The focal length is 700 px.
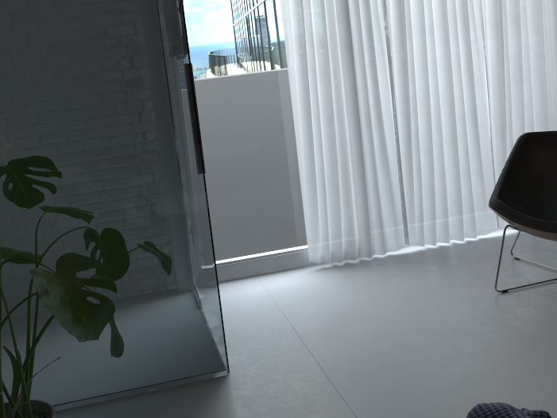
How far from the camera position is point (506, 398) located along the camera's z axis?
98.8 inches

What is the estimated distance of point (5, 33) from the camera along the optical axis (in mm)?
2494

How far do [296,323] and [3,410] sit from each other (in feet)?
5.29

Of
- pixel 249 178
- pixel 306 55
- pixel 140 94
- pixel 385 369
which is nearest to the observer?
pixel 140 94

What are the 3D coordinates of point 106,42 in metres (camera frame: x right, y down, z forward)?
(-0.65, -0.62, 2.58)

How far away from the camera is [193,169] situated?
275 centimetres

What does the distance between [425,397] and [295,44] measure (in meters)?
2.12

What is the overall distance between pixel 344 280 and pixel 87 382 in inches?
62.3

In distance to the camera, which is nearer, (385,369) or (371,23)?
(385,369)

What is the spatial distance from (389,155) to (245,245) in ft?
3.30

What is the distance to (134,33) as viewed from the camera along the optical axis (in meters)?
2.60

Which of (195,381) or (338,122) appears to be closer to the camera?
(195,381)

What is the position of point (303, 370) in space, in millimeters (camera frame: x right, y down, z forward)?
(102, 645, 2894)

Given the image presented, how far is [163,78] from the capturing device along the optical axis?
2.65m

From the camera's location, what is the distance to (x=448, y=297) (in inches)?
137

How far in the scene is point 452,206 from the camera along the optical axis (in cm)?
431

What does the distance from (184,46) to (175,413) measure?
4.51ft

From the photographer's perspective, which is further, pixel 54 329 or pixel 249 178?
pixel 249 178

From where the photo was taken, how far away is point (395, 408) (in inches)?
99.8

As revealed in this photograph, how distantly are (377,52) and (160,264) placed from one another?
6.43ft

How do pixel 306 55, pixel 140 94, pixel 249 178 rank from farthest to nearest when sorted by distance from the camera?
pixel 249 178 > pixel 306 55 > pixel 140 94

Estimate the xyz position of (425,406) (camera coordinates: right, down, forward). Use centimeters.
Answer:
(51, 68, 252)

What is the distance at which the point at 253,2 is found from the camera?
3.91 metres
